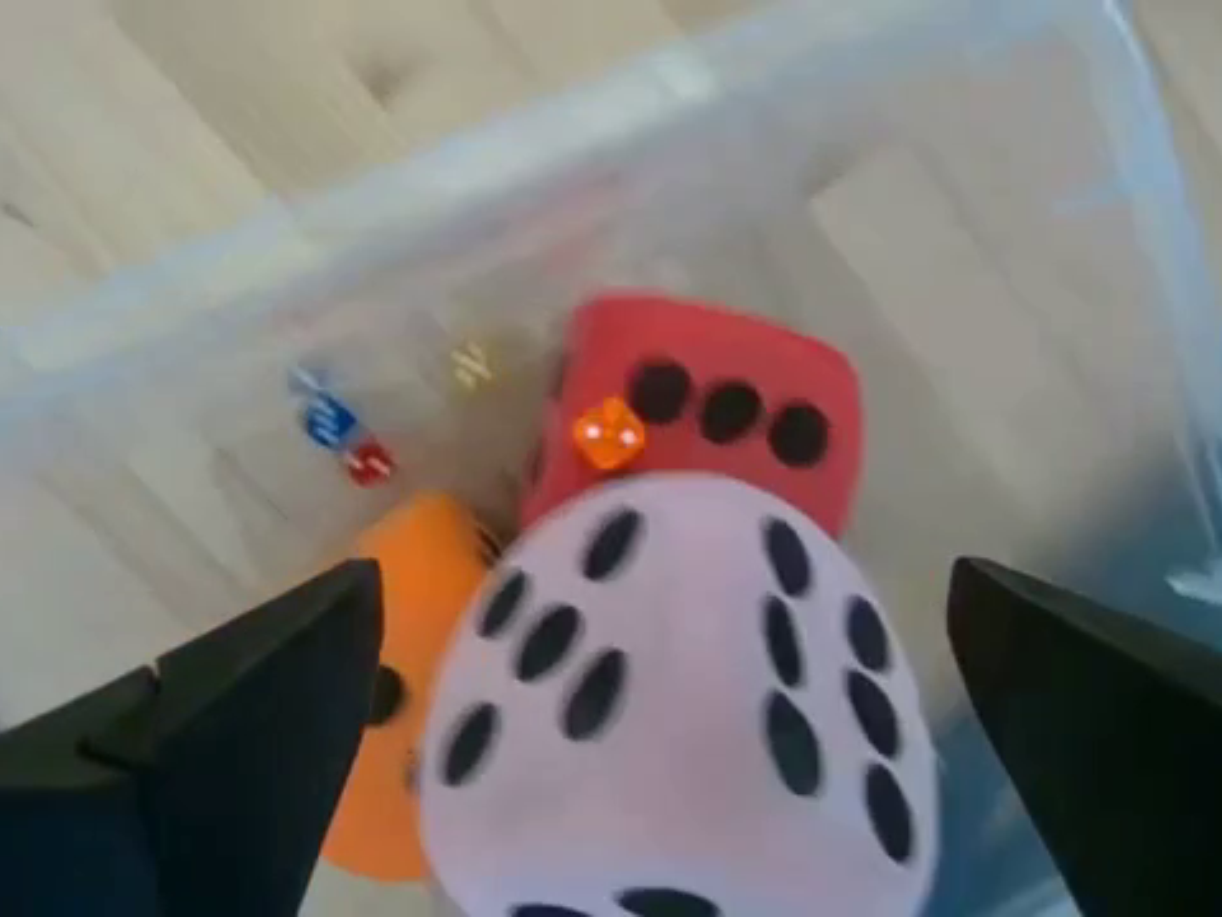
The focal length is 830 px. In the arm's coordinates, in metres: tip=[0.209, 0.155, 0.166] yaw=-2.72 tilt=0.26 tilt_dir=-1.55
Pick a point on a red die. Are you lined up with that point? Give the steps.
Red die: pixel (737, 385)
Spot straight below the gripper: (618, 500)
Offset right in the picture ≈ 0.033 m
Offset up in the picture ≈ 0.022 m
Picture right, in the arm's axes = (cos(yaw), sin(yaw)) = (cos(-2.72), sin(-2.72)) = (-0.912, -0.409)
Picture up, in the arm's axes = (-sin(yaw), cos(yaw)) = (0.409, -0.912)
Move = offset right × picture right + offset up × picture up = 0.033 × (-0.912, -0.409) + 0.022 × (0.409, -0.912) = (-0.021, -0.034) m
Goal = tip + move = (0.209, 0.155) + (-0.021, -0.034) = (0.188, 0.121) m
Distance to move = √((-0.021)² + (-0.034)²) = 0.040 m
Lined up (within 0.02 m)? 0.040 ≥ 0.02, so no
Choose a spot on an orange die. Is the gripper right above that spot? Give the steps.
Orange die: pixel (612, 436)
Spot straight below the gripper: (618, 500)
Offset right in the picture ≈ 0.001 m
Offset up in the picture ≈ 0.010 m
Picture right, in the arm's axes = (cos(yaw), sin(yaw)) = (cos(-2.72), sin(-2.72)) = (-0.912, -0.409)
Picture up, in the arm's axes = (-sin(yaw), cos(yaw)) = (0.409, -0.912)
Move = offset right × picture right + offset up × picture up = 0.001 × (-0.912, -0.409) + 0.010 × (0.409, -0.912) = (0.003, -0.010) m
Goal = tip + move = (0.209, 0.155) + (0.003, -0.010) = (0.212, 0.145) m
Distance to move = √(0.003² + (-0.010)²) = 0.010 m
Lined up (within 0.02 m)? 0.010 < 0.02, so yes
